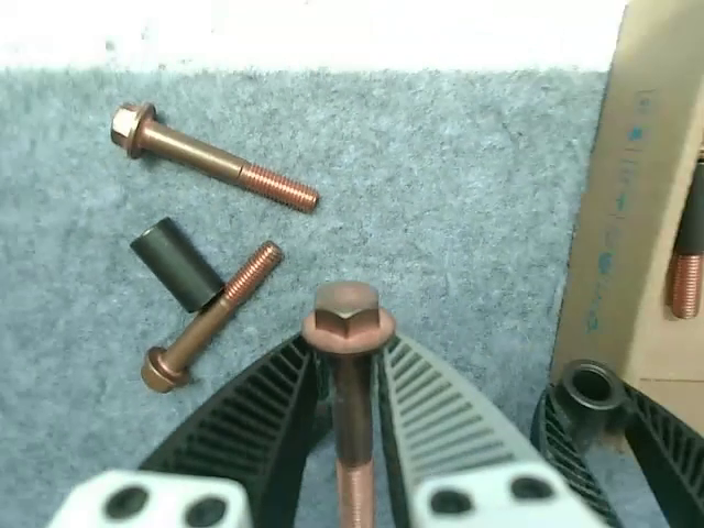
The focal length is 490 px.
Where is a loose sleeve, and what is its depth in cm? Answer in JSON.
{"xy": [177, 265], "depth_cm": 18.4}
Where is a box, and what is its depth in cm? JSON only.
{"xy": [649, 186], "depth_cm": 15.5}
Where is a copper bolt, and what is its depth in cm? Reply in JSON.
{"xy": [350, 381], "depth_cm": 11.3}
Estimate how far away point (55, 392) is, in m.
0.210
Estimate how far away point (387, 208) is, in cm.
19.6
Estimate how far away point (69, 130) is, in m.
0.185
